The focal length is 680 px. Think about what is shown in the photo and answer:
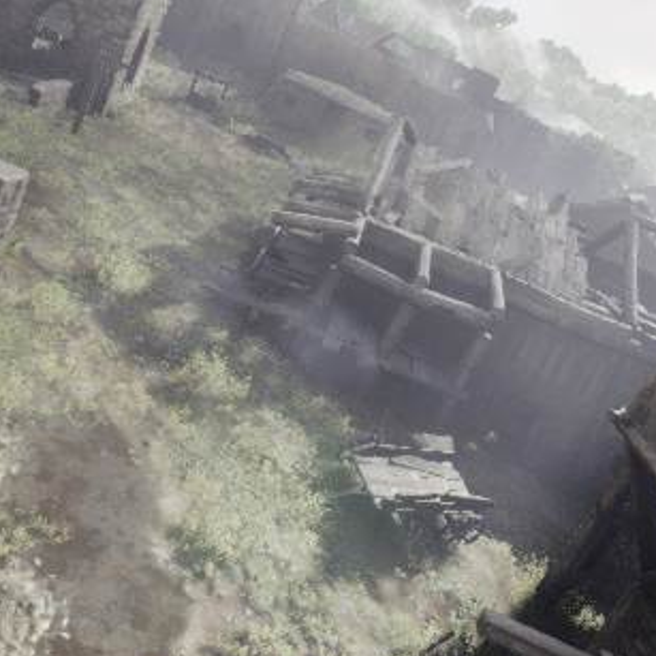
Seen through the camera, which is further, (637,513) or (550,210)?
(550,210)

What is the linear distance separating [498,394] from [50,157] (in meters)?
16.0

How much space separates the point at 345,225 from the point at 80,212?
7562 millimetres

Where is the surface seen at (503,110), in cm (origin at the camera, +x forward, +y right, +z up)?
(6976, 1862, 2335)

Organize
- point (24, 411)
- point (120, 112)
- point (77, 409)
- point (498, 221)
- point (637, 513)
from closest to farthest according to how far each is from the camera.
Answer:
point (637, 513), point (24, 411), point (77, 409), point (498, 221), point (120, 112)

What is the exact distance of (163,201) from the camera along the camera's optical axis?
25.2 m

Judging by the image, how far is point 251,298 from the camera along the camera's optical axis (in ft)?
65.1

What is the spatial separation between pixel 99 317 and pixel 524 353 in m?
12.6

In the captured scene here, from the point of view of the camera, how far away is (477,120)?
61203 millimetres

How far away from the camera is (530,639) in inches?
283

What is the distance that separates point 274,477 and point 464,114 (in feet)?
136

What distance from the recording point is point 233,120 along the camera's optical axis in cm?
3888

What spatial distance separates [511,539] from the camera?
17.7 metres

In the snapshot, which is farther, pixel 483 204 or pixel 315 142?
pixel 315 142

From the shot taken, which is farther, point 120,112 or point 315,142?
point 315,142

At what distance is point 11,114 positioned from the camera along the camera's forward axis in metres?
22.6

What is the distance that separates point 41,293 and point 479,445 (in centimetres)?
1338

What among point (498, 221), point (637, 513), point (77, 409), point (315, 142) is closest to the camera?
point (637, 513)

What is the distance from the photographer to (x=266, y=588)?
41.1 ft

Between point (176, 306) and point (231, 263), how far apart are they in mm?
4471

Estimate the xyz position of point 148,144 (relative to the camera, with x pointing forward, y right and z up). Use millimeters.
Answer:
(29983, -8052, 8369)

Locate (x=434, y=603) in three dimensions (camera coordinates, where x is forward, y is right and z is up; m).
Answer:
(14.41, 2.13, -5.34)

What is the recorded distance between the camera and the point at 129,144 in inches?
1119
